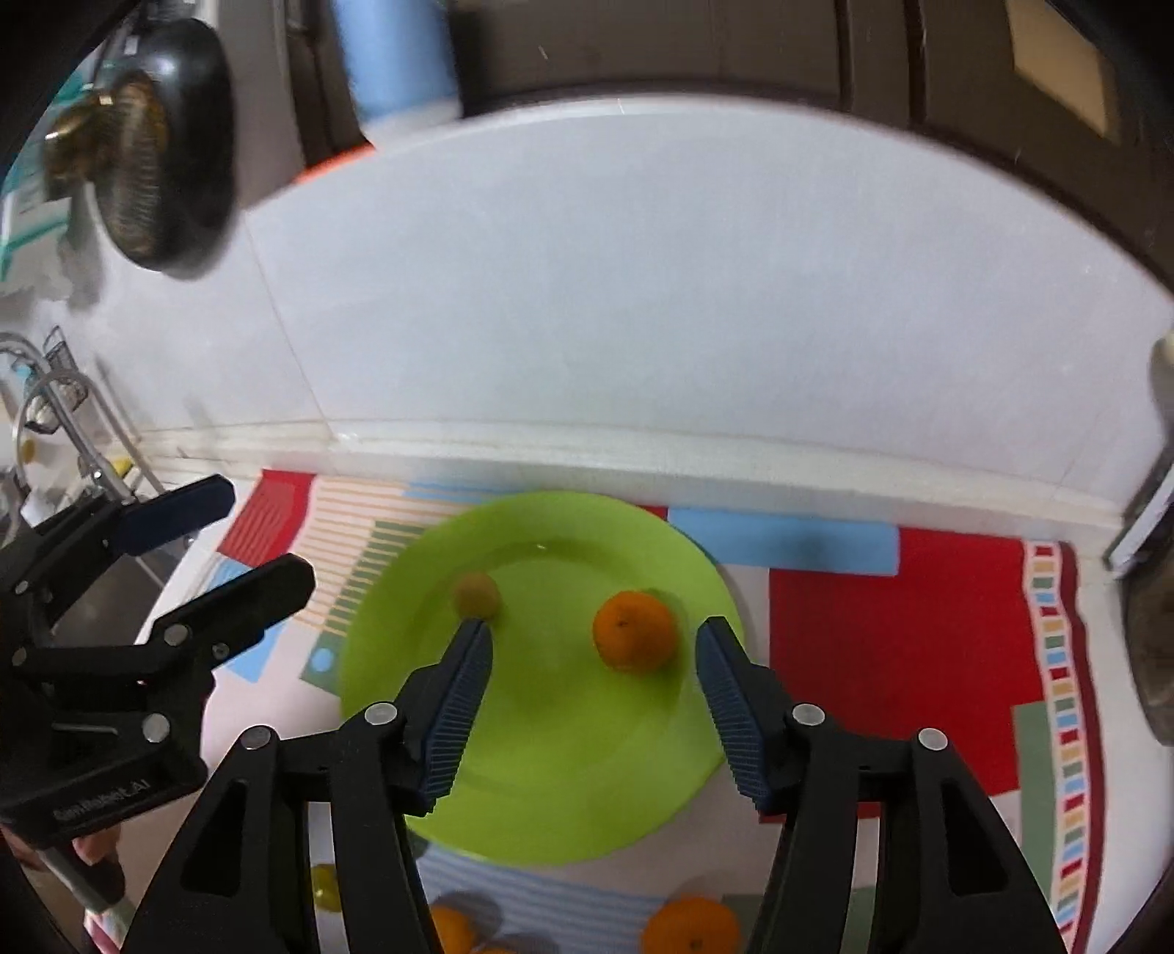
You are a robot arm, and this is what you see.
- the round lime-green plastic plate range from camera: 17.2 cm
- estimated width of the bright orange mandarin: 4.2 cm
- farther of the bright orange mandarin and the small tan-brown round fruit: the small tan-brown round fruit
